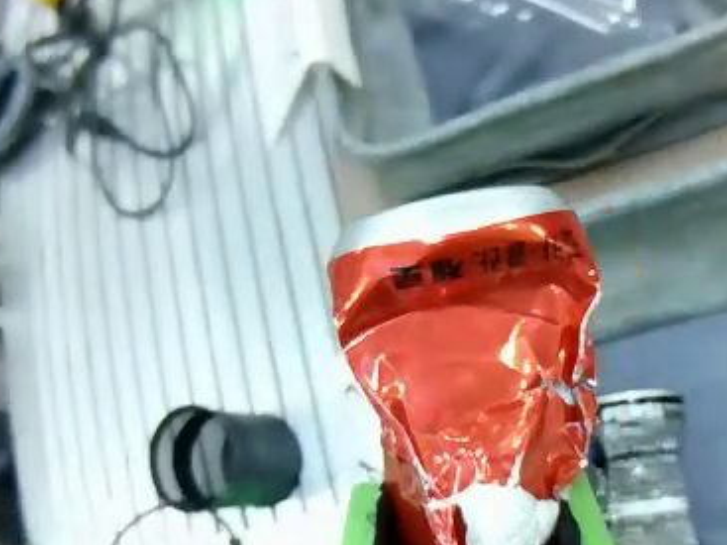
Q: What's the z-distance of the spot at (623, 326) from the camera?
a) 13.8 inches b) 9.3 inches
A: a
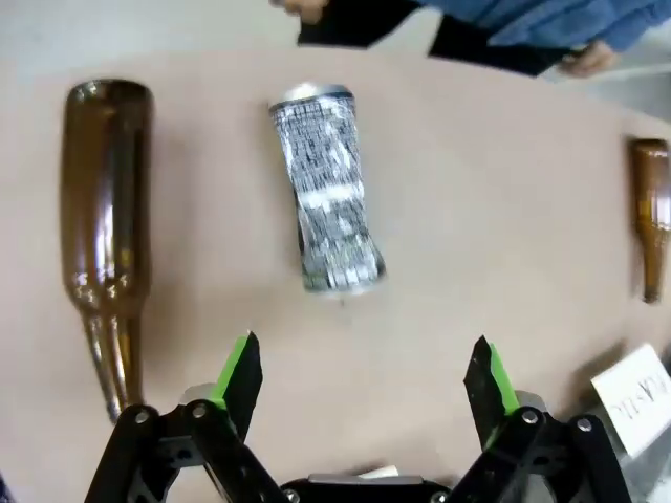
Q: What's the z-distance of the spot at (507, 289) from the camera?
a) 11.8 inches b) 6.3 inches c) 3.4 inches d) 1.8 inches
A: a
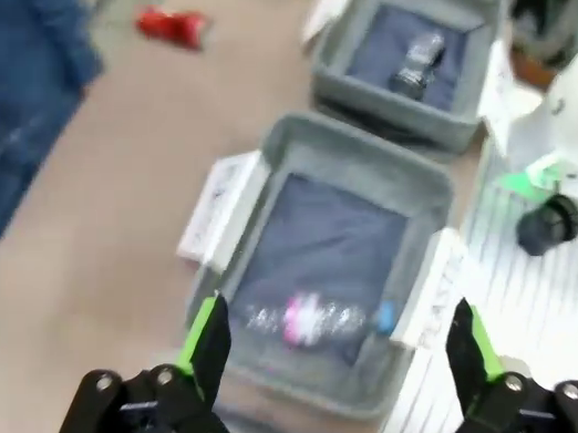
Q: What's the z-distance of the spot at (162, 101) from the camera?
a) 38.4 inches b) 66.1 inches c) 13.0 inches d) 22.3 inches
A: d
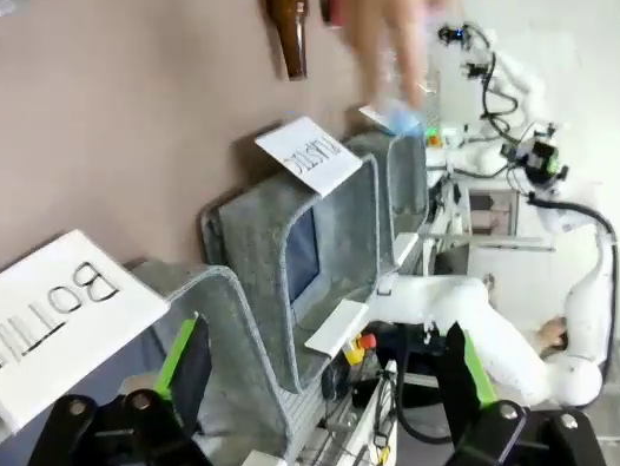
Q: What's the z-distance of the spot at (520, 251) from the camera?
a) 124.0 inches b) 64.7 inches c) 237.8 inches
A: a
